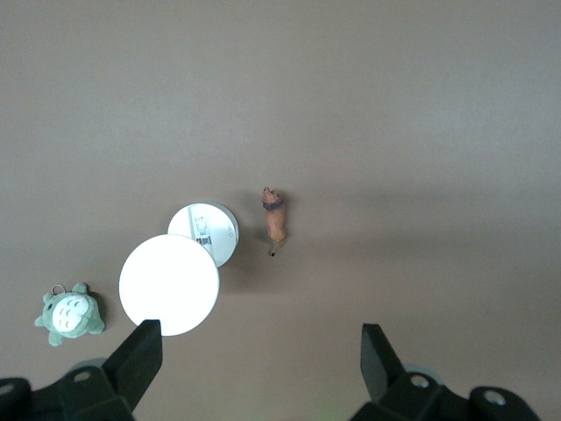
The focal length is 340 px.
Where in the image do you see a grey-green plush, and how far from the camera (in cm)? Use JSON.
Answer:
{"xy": [71, 314], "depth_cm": 57.7}

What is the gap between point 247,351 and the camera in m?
0.651

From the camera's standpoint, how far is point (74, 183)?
598mm

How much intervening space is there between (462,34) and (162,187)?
567 mm

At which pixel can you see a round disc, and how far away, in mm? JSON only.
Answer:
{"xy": [168, 282], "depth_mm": 400}

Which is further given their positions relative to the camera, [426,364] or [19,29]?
[426,364]

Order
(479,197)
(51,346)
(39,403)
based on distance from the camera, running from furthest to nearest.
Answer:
(51,346), (479,197), (39,403)

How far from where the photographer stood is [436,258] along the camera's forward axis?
618 millimetres

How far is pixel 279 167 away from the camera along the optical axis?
0.592 meters

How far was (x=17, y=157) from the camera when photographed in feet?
1.934

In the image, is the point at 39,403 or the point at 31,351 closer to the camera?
the point at 39,403

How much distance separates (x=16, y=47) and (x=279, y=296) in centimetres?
61.4

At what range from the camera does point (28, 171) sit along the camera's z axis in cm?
59.4

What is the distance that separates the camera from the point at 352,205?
1.977ft

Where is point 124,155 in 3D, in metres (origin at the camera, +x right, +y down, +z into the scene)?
(-0.276, -0.102, 0.589)

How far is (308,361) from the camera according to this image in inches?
25.74

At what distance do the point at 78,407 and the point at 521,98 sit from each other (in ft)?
2.327

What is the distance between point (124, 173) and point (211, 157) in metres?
0.158

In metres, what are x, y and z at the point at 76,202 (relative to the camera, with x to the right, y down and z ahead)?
(-0.370, -0.022, 0.603)
